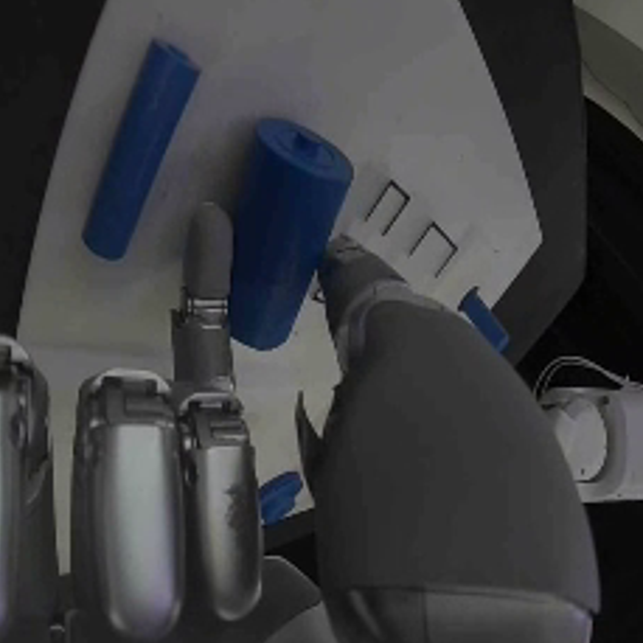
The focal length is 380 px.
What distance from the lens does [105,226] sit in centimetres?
8.7

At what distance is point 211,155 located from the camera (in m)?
0.111

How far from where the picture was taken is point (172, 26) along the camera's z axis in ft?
0.267

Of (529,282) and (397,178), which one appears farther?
(529,282)

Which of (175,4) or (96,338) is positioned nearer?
(175,4)

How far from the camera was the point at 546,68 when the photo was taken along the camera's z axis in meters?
0.199

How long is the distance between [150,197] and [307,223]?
0.049 metres

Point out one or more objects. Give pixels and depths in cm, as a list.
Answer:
- short blue plastic cylinder (284, 231): 11.2 cm

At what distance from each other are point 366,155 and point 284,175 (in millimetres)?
61

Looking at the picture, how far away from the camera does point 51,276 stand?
3.85 inches

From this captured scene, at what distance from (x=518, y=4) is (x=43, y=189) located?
0.707 ft

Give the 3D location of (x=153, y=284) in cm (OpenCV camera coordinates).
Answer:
(-5.9, -1.1, 12.5)

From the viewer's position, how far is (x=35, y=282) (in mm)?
94

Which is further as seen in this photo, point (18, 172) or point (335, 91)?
point (335, 91)

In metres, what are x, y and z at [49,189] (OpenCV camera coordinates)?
(-0.073, -0.030, 0.083)

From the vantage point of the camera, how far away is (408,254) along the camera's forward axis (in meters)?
0.184

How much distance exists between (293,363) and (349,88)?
0.418 ft

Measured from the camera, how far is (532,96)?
8.14 inches
